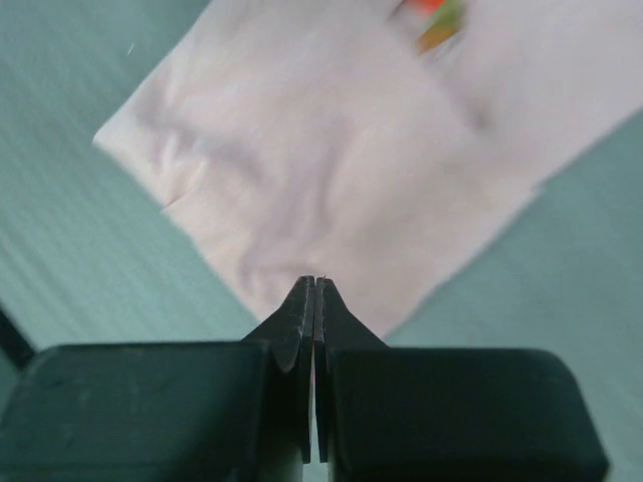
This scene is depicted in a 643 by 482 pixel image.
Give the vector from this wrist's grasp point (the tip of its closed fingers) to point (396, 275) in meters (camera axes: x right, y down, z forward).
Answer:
(0.045, 0.002, 0.076)

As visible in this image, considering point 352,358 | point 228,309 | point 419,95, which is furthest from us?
point 228,309

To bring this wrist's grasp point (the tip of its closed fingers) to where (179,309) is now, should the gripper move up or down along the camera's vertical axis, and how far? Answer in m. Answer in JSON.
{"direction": "down", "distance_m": 0.027}

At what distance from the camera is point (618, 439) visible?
25.1cm

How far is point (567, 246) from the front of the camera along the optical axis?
24.7 cm

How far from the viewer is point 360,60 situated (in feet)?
0.741

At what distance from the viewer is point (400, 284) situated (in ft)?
0.737

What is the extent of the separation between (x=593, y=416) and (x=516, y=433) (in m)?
0.289

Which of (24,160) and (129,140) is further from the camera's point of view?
(24,160)

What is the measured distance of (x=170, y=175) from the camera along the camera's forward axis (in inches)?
8.91

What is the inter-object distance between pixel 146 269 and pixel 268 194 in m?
0.100

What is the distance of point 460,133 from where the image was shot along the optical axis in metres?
0.221

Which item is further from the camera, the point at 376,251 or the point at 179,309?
the point at 179,309

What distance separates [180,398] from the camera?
0.106 ft

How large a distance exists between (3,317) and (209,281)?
0.142 meters

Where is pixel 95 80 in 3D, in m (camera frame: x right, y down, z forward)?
(-0.147, -0.104, 0.253)

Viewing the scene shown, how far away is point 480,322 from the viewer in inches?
9.87

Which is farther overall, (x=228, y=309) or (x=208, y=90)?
(x=228, y=309)

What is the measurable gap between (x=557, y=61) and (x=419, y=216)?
4.97 inches

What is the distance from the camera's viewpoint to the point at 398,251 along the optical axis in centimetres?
22.4

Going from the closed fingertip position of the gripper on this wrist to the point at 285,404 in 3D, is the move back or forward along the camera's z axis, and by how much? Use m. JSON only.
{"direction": "back", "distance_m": 0.097}

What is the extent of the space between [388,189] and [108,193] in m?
0.180

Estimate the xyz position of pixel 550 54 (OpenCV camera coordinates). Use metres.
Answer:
(0.135, -0.111, 0.232)

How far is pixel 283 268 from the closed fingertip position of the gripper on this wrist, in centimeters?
8.9

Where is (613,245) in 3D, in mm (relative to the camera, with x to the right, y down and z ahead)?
(184, 3, 246)

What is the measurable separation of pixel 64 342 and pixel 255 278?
0.471ft

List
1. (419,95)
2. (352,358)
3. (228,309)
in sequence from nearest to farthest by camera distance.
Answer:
1. (352,358)
2. (419,95)
3. (228,309)
